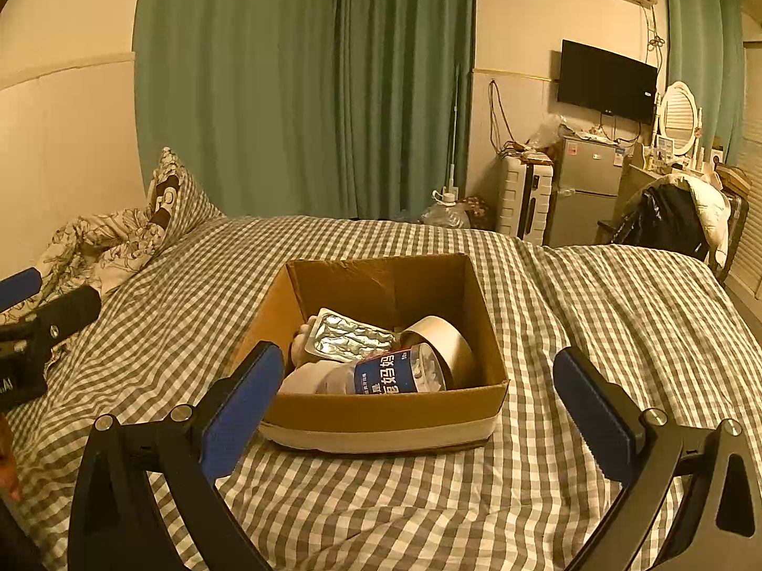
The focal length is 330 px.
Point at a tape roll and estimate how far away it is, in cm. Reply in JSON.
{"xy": [456, 358], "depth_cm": 28.8}
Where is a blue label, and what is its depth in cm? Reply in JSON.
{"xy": [377, 374], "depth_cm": 24.5}
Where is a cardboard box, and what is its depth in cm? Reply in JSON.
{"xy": [383, 292], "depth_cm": 38.9}
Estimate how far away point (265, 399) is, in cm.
9.2
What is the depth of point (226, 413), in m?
0.07
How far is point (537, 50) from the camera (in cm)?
167.3
